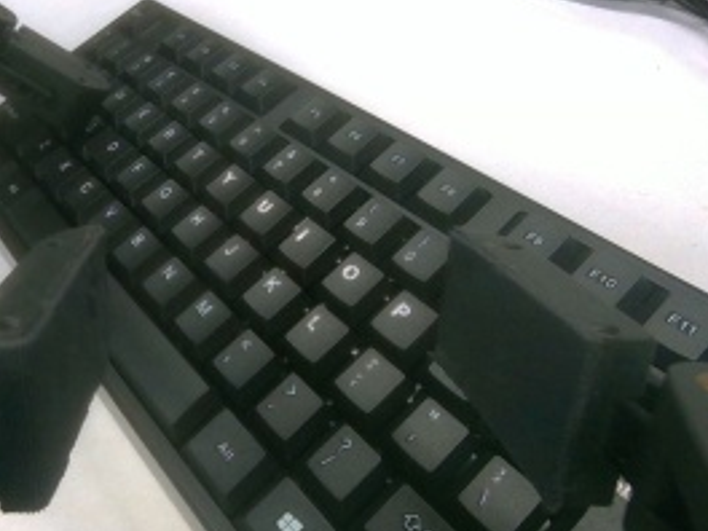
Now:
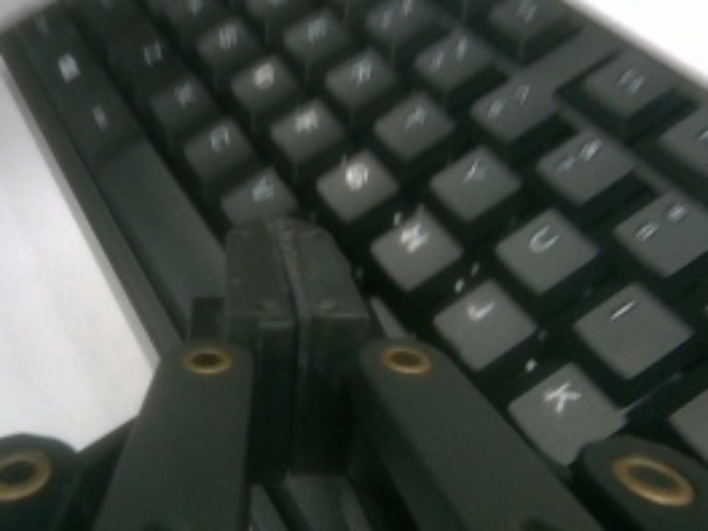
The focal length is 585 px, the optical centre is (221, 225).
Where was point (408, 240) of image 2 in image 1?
[194, 221]
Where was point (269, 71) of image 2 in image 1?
[116, 144]
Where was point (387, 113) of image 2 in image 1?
[183, 154]
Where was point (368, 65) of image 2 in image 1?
[174, 130]
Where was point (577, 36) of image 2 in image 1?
[292, 94]
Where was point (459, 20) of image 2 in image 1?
[226, 93]
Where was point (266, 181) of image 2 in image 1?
[114, 206]
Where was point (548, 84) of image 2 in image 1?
[274, 123]
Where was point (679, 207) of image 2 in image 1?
[334, 175]
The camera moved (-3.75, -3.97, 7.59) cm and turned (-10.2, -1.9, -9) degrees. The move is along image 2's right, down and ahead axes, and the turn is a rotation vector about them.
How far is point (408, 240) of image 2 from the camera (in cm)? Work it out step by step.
In image 1: (194, 221)
Lens distortion: small
Corrected for the turn = (194, 221) rotated by (10.2, 1.9, 9) degrees = (222, 113)
Parallax in x = 222 - 408 = -186 px
Pixels from centre = 222 - 221 = 1 px
Depth = (focal length * move right - pixels from centre * move ahead) / parallax = (585 * (-3.75) - 1 * 7.59) / (-186) = (-2193.75 - 7.59) / (-186) = -2201.34 / (-186) = 11.8 cm
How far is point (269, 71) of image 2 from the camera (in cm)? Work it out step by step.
In image 1: (116, 144)
Lens distortion: small
Corrected for the turn = (116, 144) rotated by (10.2, 1.9, 9) degrees = (155, 20)
Parallax in x = 155 - 269 = -114 px
Pixels from centre = 155 - 221 = -66 px
Depth = (focal length * move right - pixels from centre * move ahead) / parallax = (585 * (-3.75) - (-66) * 7.59) / (-114) = (-2193.75 - (-500.94)) / (-114) = -1692.81 / (-114) = 14.8 cm
